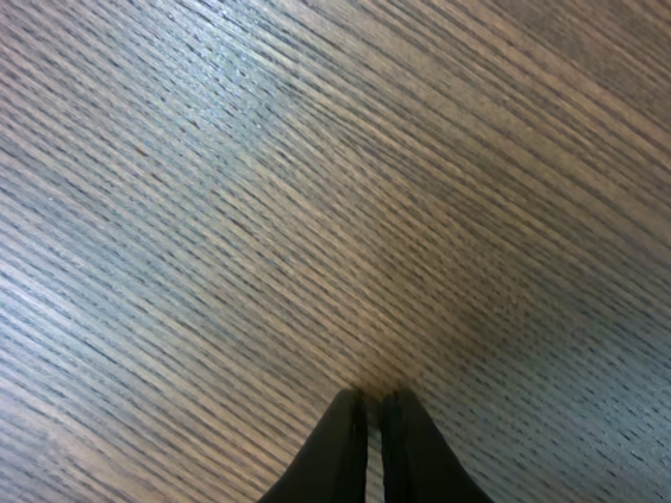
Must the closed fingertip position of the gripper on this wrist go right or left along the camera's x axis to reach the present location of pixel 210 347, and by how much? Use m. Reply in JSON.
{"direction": "left", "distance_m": 0.035}

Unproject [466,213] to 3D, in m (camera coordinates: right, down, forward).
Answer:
(0.027, -0.008, 0.090)

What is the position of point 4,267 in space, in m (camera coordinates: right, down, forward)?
(-0.068, 0.003, 0.101)

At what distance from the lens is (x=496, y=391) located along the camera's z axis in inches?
3.79

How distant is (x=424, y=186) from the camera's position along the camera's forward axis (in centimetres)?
9.0

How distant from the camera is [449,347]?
0.10m

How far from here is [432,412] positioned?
9.8cm

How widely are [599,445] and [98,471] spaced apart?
4.46 inches

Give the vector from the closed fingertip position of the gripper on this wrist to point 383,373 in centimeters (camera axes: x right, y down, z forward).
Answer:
(0.2, -0.7, 0.3)

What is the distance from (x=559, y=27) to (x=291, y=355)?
0.09 m

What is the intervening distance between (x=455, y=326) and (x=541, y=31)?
0.06 meters

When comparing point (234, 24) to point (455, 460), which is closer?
point (455, 460)

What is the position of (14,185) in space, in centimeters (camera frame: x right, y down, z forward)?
(-6.4, -1.3, 9.8)

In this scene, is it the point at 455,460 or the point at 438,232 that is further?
the point at 438,232

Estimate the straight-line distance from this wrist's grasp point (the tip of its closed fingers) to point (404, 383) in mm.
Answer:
9

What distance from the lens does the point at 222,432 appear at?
0.10 metres

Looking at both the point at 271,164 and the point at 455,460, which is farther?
the point at 271,164

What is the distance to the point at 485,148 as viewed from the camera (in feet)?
0.29

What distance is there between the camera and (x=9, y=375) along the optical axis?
105 millimetres

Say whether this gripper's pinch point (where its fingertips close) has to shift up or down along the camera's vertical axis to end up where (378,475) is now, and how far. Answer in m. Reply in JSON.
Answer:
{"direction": "down", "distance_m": 0.017}

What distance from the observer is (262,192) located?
94mm

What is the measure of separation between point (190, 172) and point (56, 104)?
29 millimetres

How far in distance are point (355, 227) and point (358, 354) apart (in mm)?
27

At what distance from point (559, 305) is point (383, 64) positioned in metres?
0.06

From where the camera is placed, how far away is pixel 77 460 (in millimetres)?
107
